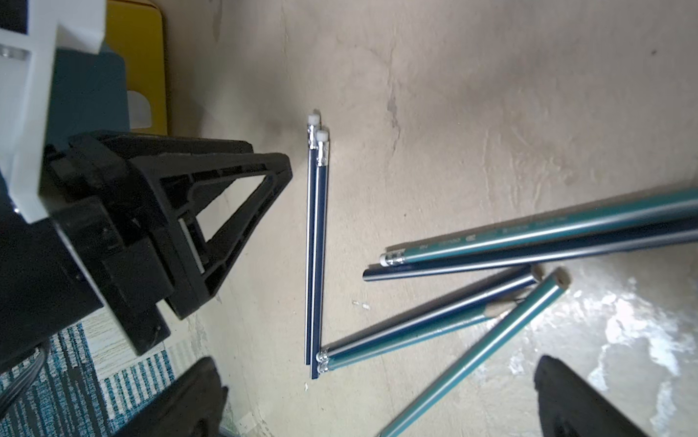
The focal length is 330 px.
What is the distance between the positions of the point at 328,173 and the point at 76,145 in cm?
12.2

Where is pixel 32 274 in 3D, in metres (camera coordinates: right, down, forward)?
(-0.113, 0.018, 0.131)

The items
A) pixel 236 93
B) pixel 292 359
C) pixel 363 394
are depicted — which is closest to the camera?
pixel 363 394

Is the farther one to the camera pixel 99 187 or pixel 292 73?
pixel 292 73

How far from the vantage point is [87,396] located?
67.7cm

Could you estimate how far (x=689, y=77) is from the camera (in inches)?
3.34

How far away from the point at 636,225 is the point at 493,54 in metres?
0.076

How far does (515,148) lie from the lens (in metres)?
0.125

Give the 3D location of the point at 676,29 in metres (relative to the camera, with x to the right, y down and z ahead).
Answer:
(0.095, -0.051, 0.084)

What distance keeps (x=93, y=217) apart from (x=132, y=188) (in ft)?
0.050

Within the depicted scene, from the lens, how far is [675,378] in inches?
4.23

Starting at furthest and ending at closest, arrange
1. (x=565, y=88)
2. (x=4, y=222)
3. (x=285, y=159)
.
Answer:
(x=285, y=159)
(x=4, y=222)
(x=565, y=88)

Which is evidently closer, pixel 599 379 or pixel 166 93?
pixel 599 379

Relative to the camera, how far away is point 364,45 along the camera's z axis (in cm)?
16.6

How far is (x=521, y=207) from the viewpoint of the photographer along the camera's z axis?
0.427 ft

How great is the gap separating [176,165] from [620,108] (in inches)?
6.63

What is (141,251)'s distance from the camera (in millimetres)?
133

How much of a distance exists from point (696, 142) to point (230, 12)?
0.280 metres

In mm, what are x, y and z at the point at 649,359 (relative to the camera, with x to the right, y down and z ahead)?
(107, 46, 111)

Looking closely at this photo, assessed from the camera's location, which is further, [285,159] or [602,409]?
[285,159]

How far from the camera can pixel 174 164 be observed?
5.69 inches

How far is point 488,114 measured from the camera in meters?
0.130

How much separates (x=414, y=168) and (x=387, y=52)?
5.5 cm
